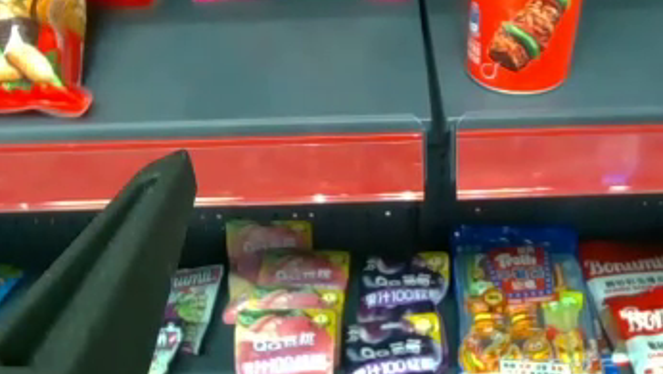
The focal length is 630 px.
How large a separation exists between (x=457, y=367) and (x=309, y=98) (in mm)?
416

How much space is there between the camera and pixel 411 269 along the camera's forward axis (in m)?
0.773

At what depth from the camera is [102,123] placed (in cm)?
38.0

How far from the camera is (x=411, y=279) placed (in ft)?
2.502

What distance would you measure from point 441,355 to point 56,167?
1.507ft

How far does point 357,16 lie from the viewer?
0.474 metres

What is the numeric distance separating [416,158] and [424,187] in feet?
0.058

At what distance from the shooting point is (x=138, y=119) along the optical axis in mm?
380

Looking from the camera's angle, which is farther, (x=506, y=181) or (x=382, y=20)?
(x=382, y=20)

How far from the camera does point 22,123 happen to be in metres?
0.389

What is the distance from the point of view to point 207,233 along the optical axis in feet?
2.743

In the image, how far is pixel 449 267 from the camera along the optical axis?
30.16 inches

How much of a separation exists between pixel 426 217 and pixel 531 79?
44.3 centimetres

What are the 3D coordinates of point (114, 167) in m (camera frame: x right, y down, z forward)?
(-0.124, -0.010, 0.376)

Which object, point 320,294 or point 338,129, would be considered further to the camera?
point 320,294

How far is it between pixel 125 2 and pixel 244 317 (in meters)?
0.363

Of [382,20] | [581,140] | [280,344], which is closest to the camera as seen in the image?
[581,140]

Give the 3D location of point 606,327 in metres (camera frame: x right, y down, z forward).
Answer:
(0.315, 0.161, 0.684)

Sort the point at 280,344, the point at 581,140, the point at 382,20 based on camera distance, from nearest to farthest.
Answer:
the point at 581,140
the point at 382,20
the point at 280,344

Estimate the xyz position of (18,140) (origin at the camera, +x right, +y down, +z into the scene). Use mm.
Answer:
(-181, -26, 384)

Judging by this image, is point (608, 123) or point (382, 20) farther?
point (382, 20)

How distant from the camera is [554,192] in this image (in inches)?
13.87

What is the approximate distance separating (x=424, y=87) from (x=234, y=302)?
0.450 m
